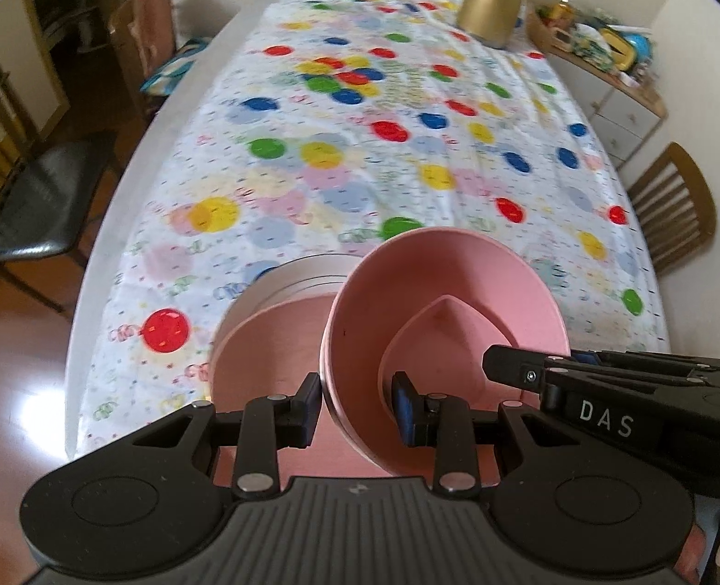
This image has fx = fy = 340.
Measure how far pixel (363,70) and pixel (313,140) are from each other. Report lengths in m.
=> 0.204 m.
Find how much deeper pixel (363,70) is than pixel (250,339) in this image. Report lengths in m.
=> 0.231 m.
Pixel (422,163) from pixel (430,424), distance? Report lengths in m.
=> 0.365 m.
depth check: pixel (374,309) beyond pixel (430,424)? Write 1 for yes and 0 for no.
=> 1
